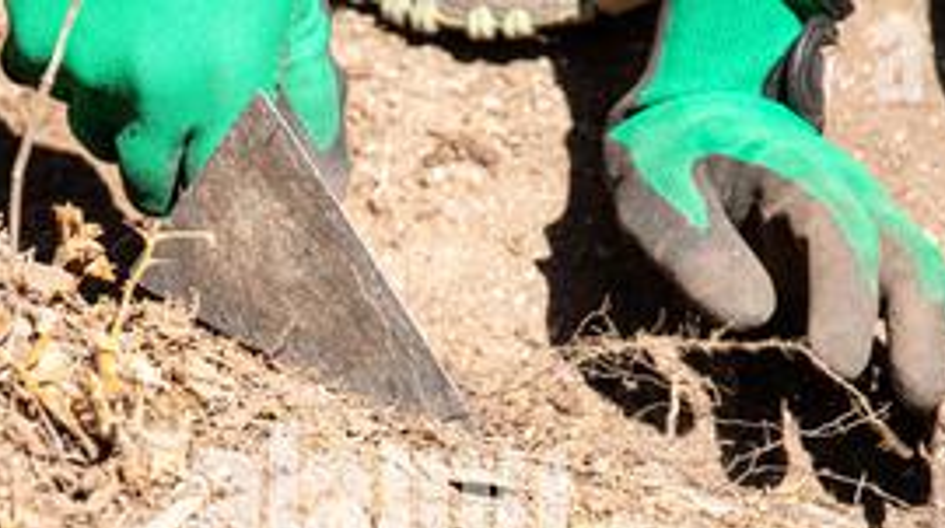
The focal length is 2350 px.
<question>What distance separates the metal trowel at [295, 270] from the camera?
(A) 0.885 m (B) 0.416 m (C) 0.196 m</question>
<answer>A</answer>
